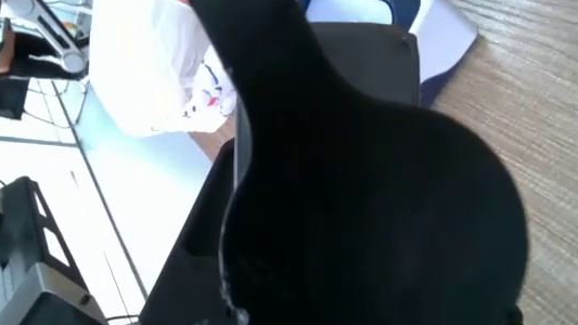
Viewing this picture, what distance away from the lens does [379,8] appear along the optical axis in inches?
7.21

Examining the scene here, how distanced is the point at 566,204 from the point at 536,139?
3.4 cm

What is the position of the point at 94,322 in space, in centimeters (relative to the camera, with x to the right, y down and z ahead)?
(-23.9, 19.7, 42.1)

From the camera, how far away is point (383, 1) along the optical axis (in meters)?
0.18

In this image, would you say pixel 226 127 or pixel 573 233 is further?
pixel 226 127

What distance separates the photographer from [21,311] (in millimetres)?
418

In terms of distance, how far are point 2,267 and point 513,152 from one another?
2.025 feet

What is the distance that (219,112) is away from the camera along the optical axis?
0.33 meters

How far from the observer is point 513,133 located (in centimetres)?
19.0

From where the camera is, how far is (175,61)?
15.68 inches

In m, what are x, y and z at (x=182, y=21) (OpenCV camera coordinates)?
(-0.121, -0.162, 0.399)

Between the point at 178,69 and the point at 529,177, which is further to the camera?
the point at 178,69

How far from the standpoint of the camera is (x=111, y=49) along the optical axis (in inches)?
14.33

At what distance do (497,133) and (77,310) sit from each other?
1.549 ft

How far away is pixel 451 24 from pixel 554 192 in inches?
3.84

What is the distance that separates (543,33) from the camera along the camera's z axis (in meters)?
0.19

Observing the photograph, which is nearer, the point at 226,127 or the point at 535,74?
the point at 535,74

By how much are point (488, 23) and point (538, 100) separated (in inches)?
2.10

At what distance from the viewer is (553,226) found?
17.4cm

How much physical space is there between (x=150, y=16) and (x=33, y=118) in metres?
3.17

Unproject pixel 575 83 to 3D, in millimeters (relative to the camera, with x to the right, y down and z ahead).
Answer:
(138, -38, 177)
